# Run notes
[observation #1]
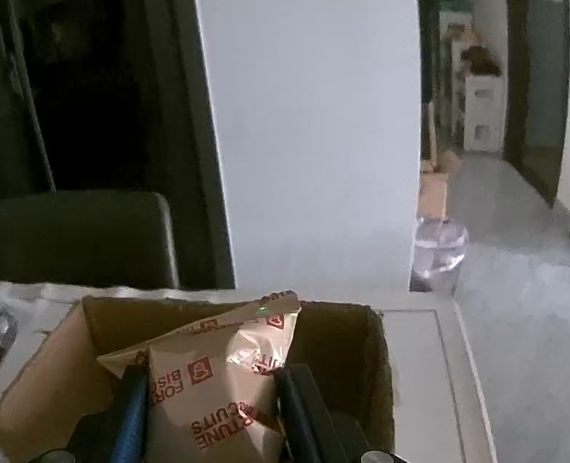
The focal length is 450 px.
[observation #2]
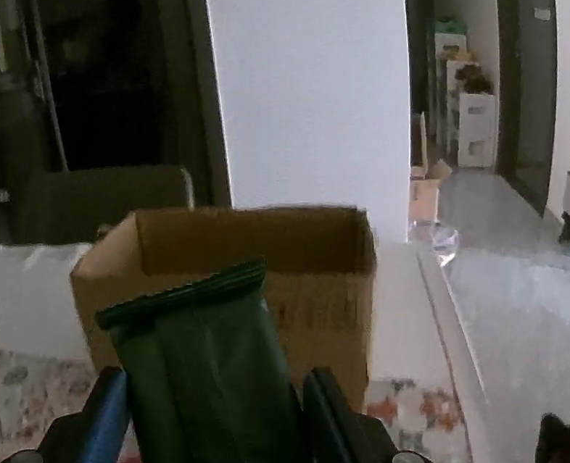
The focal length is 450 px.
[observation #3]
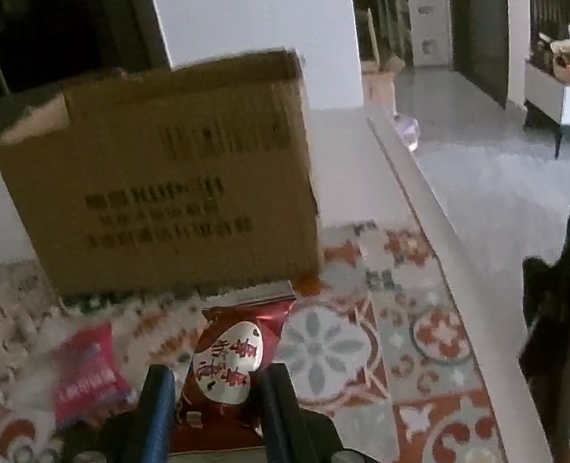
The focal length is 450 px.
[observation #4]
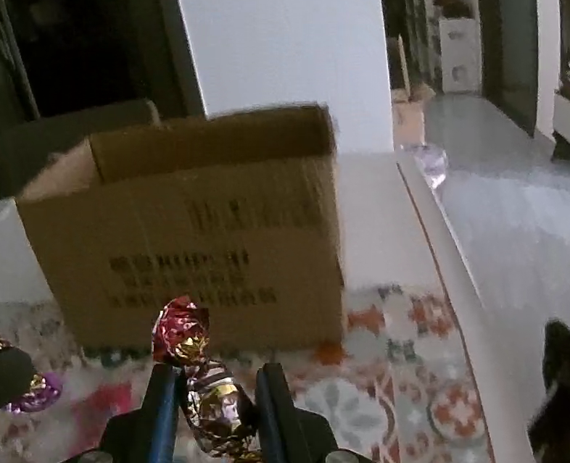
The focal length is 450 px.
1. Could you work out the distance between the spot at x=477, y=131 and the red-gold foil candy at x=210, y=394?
2.84 m
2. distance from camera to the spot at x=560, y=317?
1.26 m
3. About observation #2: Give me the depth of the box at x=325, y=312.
0.30 m
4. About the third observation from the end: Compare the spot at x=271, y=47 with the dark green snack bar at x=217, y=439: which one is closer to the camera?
the dark green snack bar at x=217, y=439
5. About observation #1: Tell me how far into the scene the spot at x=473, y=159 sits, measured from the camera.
3.07 m
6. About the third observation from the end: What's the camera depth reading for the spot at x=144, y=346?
0.11 m
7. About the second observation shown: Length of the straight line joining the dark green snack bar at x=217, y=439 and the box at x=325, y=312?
0.20 m
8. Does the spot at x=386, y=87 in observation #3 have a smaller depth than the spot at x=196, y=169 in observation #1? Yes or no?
no
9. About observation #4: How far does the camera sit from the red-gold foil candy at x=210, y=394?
0.11 m
